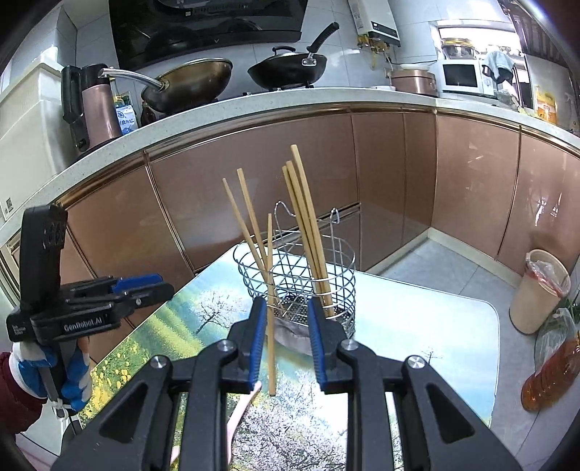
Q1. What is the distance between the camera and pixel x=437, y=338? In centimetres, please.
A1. 24.6 centimetres

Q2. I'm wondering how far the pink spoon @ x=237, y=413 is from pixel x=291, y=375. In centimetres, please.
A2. 8.8 centimetres

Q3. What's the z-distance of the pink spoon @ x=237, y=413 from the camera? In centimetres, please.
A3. 20.6 centimetres

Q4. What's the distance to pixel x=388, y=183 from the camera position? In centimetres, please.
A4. 76.2 centimetres

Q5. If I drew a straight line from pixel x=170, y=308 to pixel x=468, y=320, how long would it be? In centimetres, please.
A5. 54.6 centimetres

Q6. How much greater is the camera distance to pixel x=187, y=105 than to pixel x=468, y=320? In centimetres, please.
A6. 31.8 centimetres

